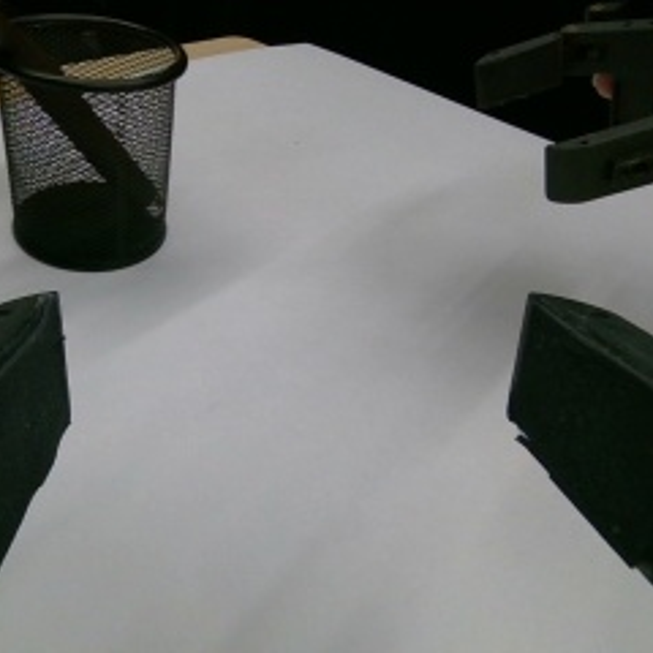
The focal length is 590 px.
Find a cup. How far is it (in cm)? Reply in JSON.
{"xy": [85, 104], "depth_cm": 24.6}
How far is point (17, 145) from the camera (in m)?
0.267
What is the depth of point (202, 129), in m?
0.451
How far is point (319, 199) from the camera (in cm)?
39.8
